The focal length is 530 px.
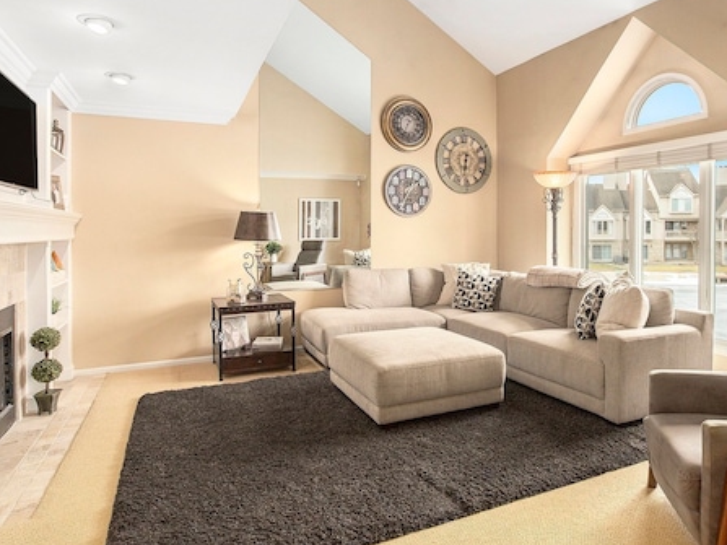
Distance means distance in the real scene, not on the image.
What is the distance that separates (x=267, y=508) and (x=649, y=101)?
4.27 meters

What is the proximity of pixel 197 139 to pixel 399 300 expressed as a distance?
2.35m

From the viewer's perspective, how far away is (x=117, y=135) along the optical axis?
15.3 ft

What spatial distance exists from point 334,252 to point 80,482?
311 cm

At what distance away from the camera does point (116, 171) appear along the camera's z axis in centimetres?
470

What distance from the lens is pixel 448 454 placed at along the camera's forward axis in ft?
9.09

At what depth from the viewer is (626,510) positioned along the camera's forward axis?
2211 mm

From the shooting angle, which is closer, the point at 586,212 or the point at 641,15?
the point at 641,15

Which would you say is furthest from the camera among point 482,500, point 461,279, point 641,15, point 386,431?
point 461,279

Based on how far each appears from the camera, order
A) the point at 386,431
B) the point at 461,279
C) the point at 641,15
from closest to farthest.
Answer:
the point at 386,431 < the point at 641,15 < the point at 461,279

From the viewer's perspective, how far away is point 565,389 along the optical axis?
11.0 ft

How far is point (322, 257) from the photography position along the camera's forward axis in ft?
17.7

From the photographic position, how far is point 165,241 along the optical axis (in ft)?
16.0

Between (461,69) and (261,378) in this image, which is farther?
(461,69)

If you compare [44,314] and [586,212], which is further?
[586,212]

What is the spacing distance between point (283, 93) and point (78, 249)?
2.30m

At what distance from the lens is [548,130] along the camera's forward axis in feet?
16.3

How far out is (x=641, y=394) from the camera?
3051 millimetres

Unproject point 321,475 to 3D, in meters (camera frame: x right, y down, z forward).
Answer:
(-0.19, 0.96, 2.62)

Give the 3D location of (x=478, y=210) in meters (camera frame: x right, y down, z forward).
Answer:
(1.30, -0.69, 5.79)

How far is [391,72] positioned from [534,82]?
57.5 inches

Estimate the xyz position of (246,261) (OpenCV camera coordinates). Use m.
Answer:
(-1.08, -0.12, 5.11)

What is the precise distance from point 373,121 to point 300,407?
2.96m
